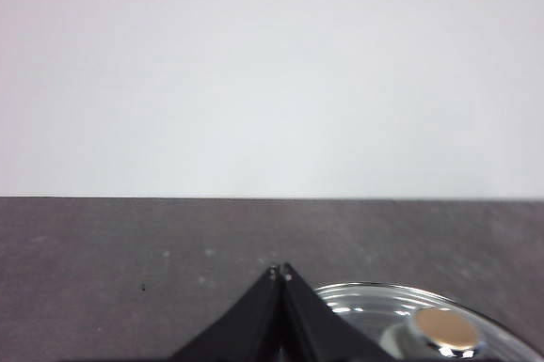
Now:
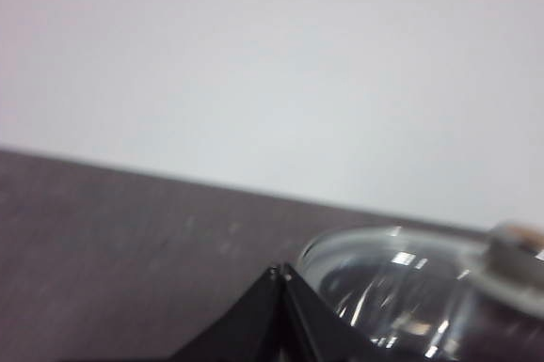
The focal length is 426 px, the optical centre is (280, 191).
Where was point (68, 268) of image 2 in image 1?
[56, 335]
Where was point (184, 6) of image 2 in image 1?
[126, 34]
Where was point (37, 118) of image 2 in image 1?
[1, 165]
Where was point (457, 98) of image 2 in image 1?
[413, 81]
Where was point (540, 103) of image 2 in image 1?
[495, 73]
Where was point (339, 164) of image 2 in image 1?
[306, 160]
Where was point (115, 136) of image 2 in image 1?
[82, 170]
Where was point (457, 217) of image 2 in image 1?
[427, 191]
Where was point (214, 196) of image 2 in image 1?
[188, 214]
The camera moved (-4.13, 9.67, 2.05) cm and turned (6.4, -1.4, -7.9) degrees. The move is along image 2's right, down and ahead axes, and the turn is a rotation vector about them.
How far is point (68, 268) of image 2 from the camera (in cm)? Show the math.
Same point in image 1: (56, 335)
Lens distortion: small
Corrected for the turn = (56, 335) rotated by (-6.4, 1.4, 7.9) degrees = (39, 355)
Disparity in y = 355 - 268 = 87 px
Pixels from centre = 355 - 191 = 164 px
Depth = (focal length · move down - pixels from centre · move ahead) / disparity = (426 · 9.67 - 164 · 2.05) / 87 = (4119.42 - 336.2) / 87 = 3783.22 / 87 = 43.5 cm
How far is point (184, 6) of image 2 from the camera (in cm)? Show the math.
Same point in image 1: (126, 34)
Lens distortion: small
Corrected for the turn = (126, 34) rotated by (-6.4, 1.4, 7.9) degrees = (162, 69)
Disparity in y = 69 - 6 = 63 px
Pixels from centre = 69 - 191 = -122 px
Depth = (focal length · move down - pixels from centre · move ahead) / disparity = (426 · 9.67 - (-122) · 2.05) / 63 = (4119.42 - (-250.1)) / 63 = 4369.52 / 63 = 69.4 cm
